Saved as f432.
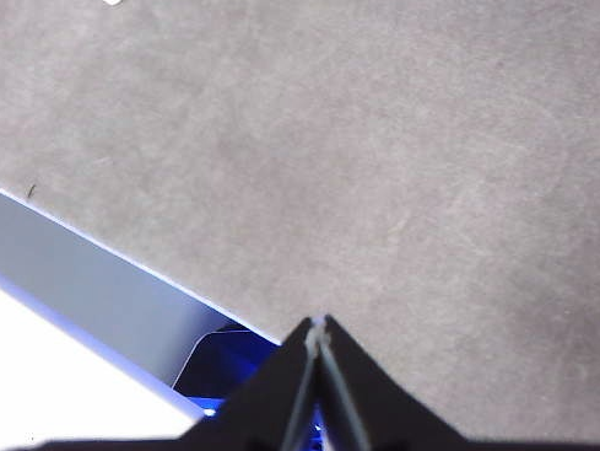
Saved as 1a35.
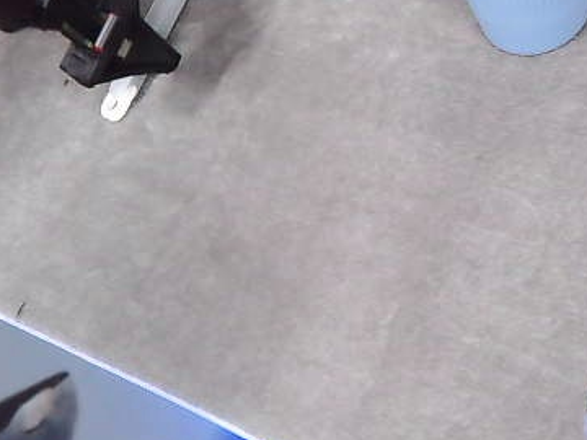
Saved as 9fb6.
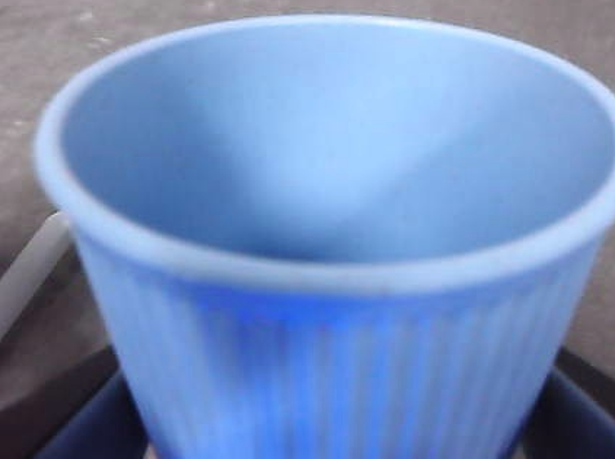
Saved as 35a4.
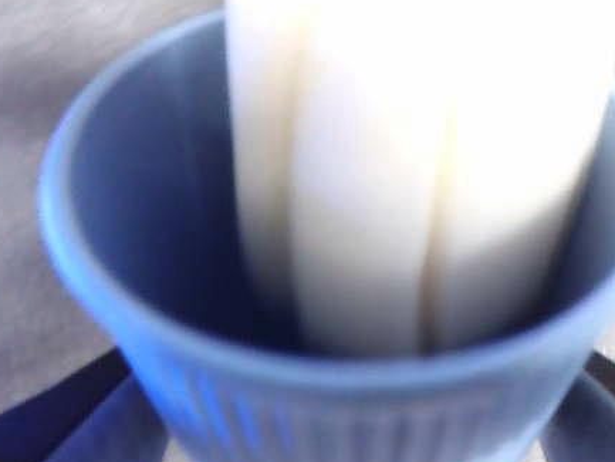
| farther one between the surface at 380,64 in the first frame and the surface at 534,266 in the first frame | surface at 380,64 in the first frame |
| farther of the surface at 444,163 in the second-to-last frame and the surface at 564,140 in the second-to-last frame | surface at 444,163 in the second-to-last frame |
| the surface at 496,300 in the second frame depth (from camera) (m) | 0.33 |
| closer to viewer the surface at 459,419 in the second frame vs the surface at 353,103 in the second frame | surface at 459,419 in the second frame |
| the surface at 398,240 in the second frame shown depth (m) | 0.36 |
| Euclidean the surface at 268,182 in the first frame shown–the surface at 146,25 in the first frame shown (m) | 0.13 |
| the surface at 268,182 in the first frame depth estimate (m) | 0.30 |
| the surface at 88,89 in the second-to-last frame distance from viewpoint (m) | 0.09 |
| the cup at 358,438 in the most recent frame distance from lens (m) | 0.07 |
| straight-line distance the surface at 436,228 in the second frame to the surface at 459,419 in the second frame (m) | 0.09 |
